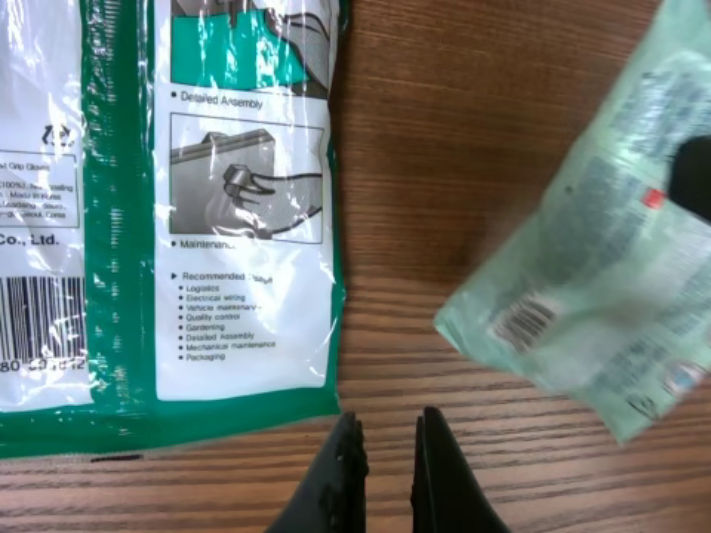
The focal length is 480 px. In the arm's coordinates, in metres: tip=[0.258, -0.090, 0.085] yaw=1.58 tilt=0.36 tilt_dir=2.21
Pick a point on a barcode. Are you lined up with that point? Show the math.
Barcode: at (11, 317)
Spot straight below the gripper: (321, 304)
Offset right in the image ≈ -0.095 m
Offset up in the image ≈ 0.005 m, ignoring height (the point only appears below the landing spot because of the viewpoint)
Image right, in the arm's axes = (cos(yaw), sin(yaw)) = (cos(1.58), sin(1.58)) = (-0.009, 1.000)
Image up, in the arm's axes = (-sin(yaw), cos(yaw)) = (-1.000, -0.009)
Move = offset right × image right + offset up × image up = -0.095 × (-0.009, 1.000) + 0.005 × (-1.000, -0.009) = (-0.004, -0.095) m
Target = tip + move = (0.258, -0.090) + (-0.004, -0.095) = (0.254, -0.185) m
Distance to move = √((-0.004)² + (-0.095)²) = 0.095 m
Lined up (within 0.02 m)? 0.095 ≥ 0.02, so no
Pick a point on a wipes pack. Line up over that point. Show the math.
Wipes pack: at (619, 296)
Spot straight below the gripper: (321, 304)
Offset right in the image ≈ 0.090 m
Offset up in the image ≈ 0.009 m
Image right, in the arm's axes = (cos(yaw), sin(yaw)) = (cos(1.58), sin(1.58)) = (-0.009, 1.000)
Image up, in the arm's axes = (-sin(yaw), cos(yaw)) = (-1.000, -0.009)
Move = offset right × image right + offset up × image up = 0.090 × (-0.009, 1.000) + 0.009 × (-1.000, -0.009) = (-0.010, 0.090) m
Target = tip + move = (0.258, -0.090) + (-0.010, 0.090) = (0.248, 0.000) m
Distance to move = √((-0.010)² + 0.090²) = 0.091 m
Lined up before moving (within 0.02 m)? 0.091 ≥ 0.02, so no
